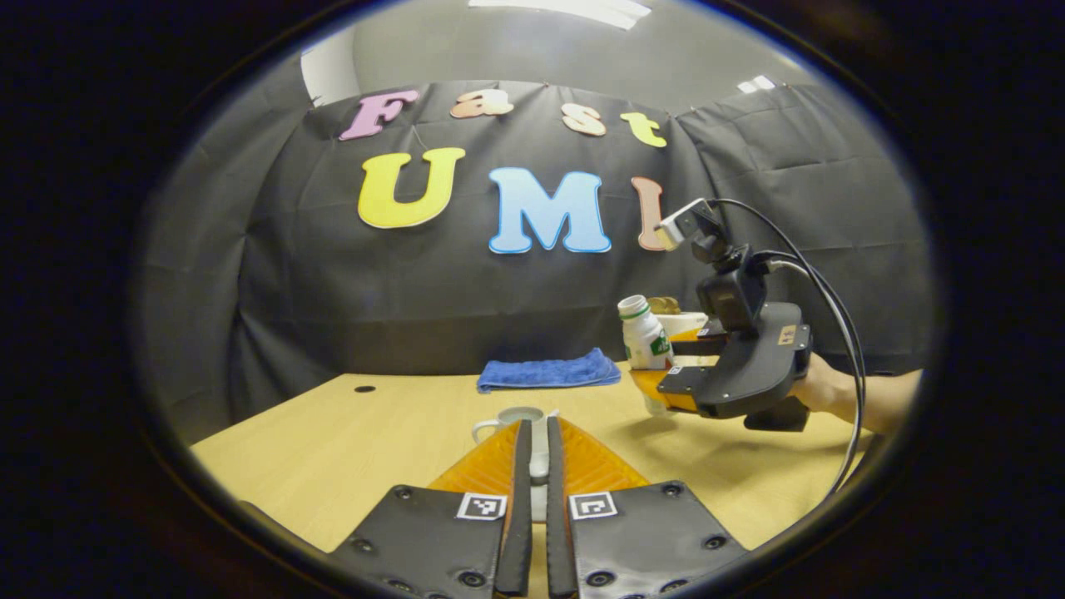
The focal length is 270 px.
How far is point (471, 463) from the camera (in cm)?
8.0
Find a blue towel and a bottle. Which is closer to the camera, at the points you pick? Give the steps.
Blue towel: at (589, 371), depth ≈ 65.1 cm
Bottle: at (649, 350), depth ≈ 26.2 cm
Comparison: 26.2 < 65.1
Answer: bottle
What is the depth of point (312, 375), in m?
0.63
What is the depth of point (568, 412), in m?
0.47
